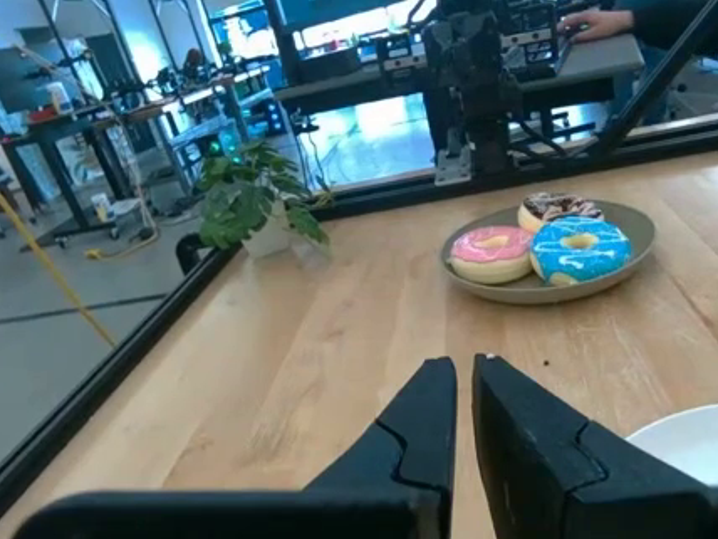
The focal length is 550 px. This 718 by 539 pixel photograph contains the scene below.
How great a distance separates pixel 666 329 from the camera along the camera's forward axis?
1.215 feet

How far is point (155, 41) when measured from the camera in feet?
13.69

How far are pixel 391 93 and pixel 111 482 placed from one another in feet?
3.03

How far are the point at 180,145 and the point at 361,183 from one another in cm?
343.5

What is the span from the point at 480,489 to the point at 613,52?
1038mm

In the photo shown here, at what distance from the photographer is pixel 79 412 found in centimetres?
47.4

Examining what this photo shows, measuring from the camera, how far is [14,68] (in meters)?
3.68

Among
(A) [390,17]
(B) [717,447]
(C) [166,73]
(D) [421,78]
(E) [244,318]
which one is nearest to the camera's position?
(B) [717,447]

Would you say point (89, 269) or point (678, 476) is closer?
point (678, 476)

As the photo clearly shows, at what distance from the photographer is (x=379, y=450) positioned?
6.6 cm

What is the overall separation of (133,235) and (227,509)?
409.3 centimetres

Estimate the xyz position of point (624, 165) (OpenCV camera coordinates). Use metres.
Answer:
(0.349, -0.137, 0.683)

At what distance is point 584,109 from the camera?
1041mm

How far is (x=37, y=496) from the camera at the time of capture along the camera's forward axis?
0.40 metres

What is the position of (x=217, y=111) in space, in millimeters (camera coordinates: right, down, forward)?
(-1020, -1146, 4052)

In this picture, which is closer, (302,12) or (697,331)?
(697,331)

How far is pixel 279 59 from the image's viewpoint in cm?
118.5

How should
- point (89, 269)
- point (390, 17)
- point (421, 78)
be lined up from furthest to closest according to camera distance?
1. point (89, 269)
2. point (390, 17)
3. point (421, 78)

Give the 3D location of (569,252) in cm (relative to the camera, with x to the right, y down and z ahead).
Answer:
(17.3, -1.4, 43.3)

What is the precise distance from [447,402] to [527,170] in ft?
2.23

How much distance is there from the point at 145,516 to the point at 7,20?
4.98 meters

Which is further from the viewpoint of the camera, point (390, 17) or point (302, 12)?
point (390, 17)

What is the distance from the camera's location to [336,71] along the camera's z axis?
118.8 cm
